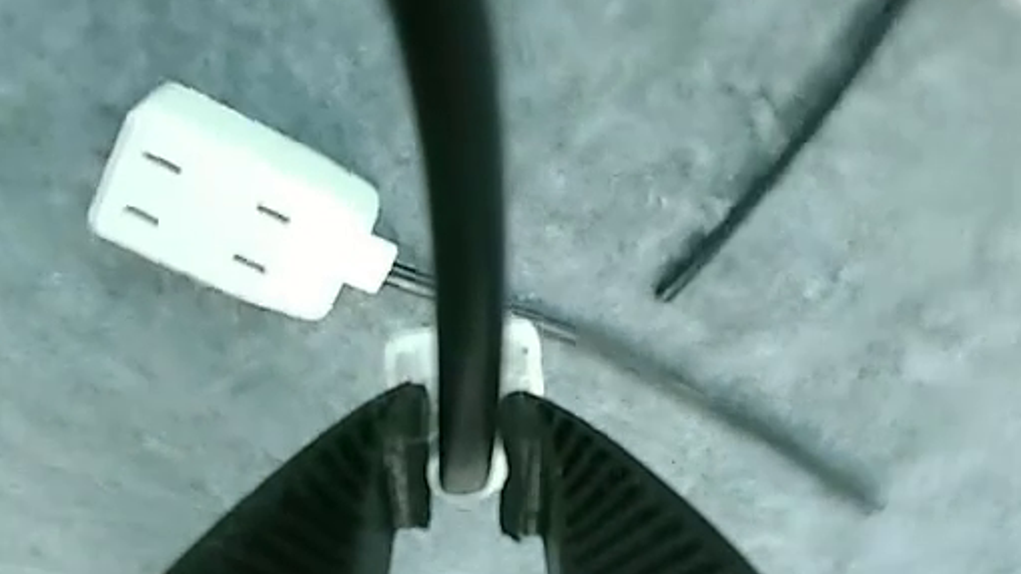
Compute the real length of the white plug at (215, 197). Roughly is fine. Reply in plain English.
Around 6 centimeters long.
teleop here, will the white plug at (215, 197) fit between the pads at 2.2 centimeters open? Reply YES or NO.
NO
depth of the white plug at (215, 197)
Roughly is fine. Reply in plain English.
Close to 17 centimeters.
